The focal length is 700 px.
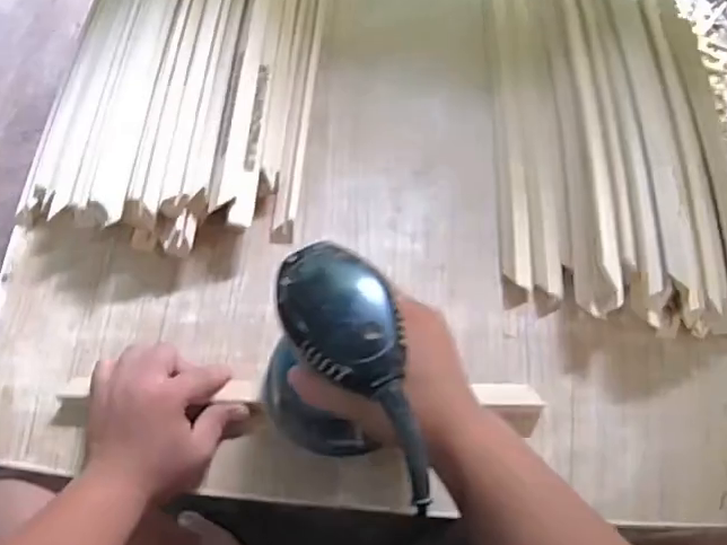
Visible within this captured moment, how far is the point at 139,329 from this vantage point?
59.8 cm

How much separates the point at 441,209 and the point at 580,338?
0.570 feet

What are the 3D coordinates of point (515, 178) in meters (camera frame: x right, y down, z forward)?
(0.148, -0.092, 0.661)

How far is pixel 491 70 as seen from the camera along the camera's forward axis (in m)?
0.726

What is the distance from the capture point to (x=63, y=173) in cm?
61.4

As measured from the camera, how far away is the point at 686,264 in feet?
1.839

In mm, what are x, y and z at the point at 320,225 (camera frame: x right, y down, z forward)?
(-40, -43, 644)

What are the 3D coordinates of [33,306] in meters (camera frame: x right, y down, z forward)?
(-0.309, 0.028, 0.603)

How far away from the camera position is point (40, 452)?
54.1 cm

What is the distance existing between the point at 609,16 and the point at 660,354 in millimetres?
362

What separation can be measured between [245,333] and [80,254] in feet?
0.584

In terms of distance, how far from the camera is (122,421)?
484 millimetres

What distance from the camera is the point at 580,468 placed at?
1.809ft

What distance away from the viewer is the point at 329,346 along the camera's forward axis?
0.426m

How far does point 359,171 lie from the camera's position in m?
0.671
